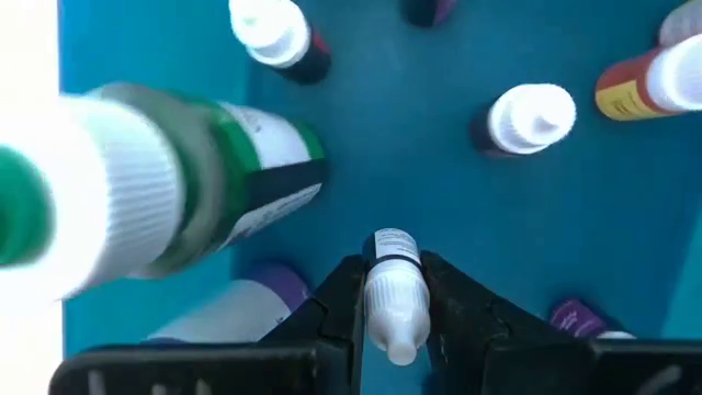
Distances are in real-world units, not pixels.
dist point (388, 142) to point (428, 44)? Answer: 1.4 inches.
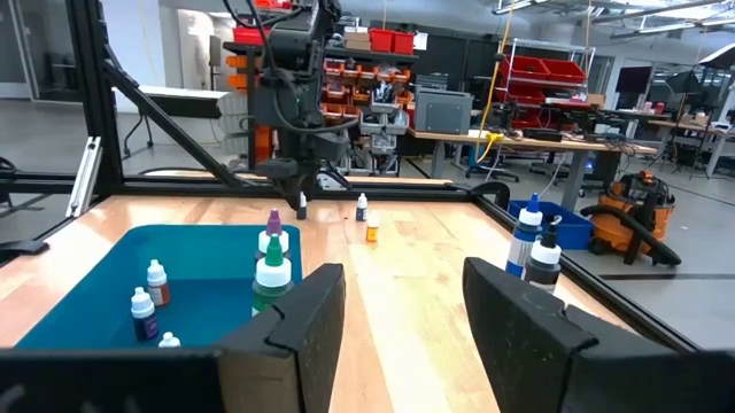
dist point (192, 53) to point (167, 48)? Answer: 9.9 inches.
